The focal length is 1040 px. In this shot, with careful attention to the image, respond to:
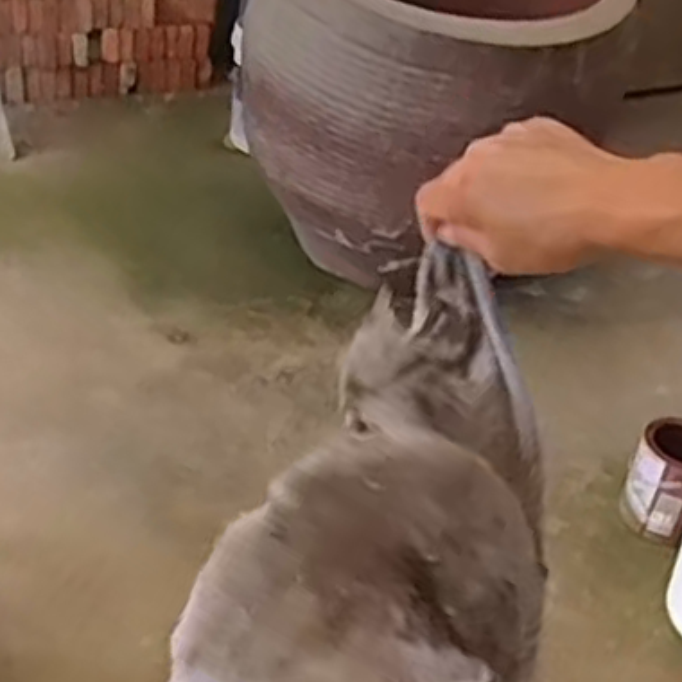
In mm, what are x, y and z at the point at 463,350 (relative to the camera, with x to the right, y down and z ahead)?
(70, 6, 601)

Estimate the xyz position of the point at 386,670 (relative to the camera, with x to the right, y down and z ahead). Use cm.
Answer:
(2.4, 17.3, 54.8)

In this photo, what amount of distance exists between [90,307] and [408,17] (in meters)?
0.986

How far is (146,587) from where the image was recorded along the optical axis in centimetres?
178.2

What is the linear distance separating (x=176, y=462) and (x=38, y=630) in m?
0.537

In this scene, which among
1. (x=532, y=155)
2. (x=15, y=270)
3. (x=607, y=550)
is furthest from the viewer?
(x=15, y=270)

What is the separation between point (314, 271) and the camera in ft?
8.801

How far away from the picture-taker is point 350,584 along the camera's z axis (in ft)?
1.750

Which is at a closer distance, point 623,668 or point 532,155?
point 532,155

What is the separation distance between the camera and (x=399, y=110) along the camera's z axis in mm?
2146

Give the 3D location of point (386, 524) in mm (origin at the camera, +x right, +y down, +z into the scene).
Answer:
(23, 93, 530)

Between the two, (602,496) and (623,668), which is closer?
(623,668)

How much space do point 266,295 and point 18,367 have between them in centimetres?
64.7

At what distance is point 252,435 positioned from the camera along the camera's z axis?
2.128 metres

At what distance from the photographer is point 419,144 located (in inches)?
84.33

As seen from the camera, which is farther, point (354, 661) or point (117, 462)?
point (117, 462)

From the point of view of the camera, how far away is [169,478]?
204.4 cm

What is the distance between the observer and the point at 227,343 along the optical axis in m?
2.402

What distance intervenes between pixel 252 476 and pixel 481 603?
152.3 centimetres

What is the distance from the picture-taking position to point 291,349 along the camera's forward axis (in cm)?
239.8

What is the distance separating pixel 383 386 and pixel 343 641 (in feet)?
0.500

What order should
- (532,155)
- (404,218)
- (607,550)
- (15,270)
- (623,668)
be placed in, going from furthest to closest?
(15,270)
(404,218)
(607,550)
(623,668)
(532,155)

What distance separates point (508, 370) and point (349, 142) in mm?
1671
